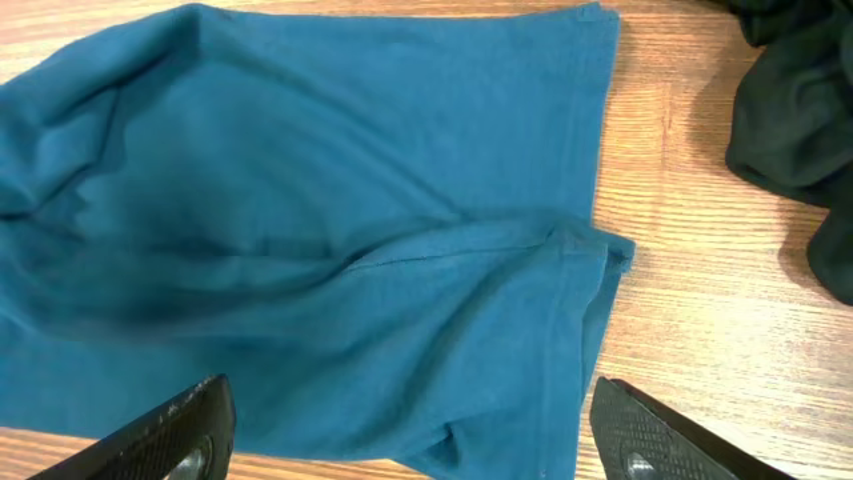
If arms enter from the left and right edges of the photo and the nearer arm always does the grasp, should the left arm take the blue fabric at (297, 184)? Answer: Yes
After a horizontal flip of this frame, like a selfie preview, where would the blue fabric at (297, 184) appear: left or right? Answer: Right
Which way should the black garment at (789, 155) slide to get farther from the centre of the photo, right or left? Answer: Right
